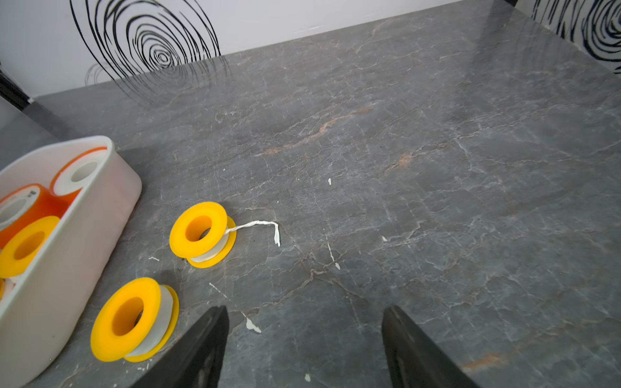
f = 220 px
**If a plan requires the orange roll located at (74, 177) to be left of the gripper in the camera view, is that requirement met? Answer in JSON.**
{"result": "yes"}

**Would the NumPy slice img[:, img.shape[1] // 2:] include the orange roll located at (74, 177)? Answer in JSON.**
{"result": "no"}

